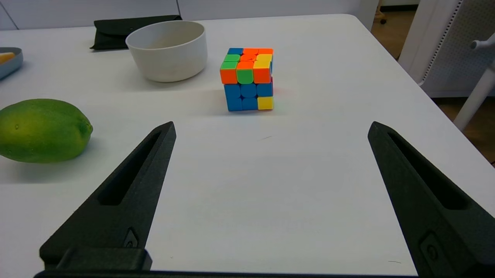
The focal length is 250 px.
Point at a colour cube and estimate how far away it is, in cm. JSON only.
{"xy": [246, 65], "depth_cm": 28.3}
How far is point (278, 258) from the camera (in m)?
0.178
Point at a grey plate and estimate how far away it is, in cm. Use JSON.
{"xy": [12, 64], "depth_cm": 42.1}
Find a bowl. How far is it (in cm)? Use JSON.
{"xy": [174, 35], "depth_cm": 41.3}
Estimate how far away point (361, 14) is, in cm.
59.6
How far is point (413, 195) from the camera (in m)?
0.088
